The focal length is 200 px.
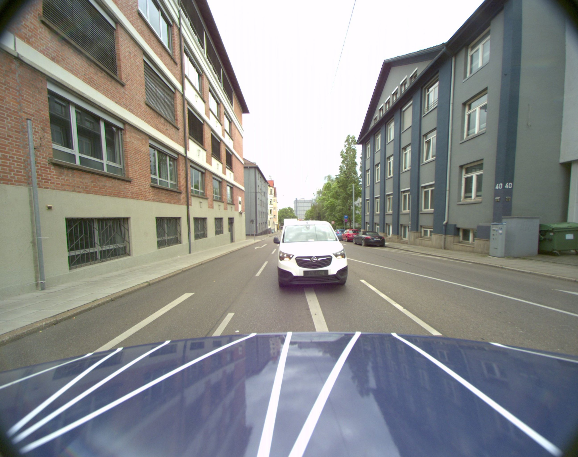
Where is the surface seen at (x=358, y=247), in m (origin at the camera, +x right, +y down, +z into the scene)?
(5.73, 1.43, 17.13)

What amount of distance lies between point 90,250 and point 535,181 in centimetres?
1898

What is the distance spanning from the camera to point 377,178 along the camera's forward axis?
24.8 meters

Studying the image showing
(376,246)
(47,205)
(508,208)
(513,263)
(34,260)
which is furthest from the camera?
(376,246)

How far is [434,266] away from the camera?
29.3ft

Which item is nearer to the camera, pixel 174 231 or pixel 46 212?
pixel 46 212

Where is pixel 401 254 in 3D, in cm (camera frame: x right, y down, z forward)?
(721, 151, 1311)

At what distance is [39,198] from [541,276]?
1517cm

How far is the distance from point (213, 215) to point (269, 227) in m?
44.1

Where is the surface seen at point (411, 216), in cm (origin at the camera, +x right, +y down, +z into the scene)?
(1018, -119, 1700)

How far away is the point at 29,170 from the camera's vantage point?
4903 mm

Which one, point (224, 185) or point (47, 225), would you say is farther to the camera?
point (224, 185)

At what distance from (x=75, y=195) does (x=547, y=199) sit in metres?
19.5

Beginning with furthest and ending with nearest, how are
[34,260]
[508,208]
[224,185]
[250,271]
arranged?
[224,185], [508,208], [250,271], [34,260]

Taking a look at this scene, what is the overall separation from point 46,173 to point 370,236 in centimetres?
1795

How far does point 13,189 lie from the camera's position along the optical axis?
4.78m

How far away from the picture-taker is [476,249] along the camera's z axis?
1129cm

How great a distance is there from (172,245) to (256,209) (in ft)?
96.2

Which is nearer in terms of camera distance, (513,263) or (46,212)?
(46,212)

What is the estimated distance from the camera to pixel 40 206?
17.3 feet

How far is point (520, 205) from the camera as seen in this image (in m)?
9.94

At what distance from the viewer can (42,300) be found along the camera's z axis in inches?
193

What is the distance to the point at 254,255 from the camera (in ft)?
43.0
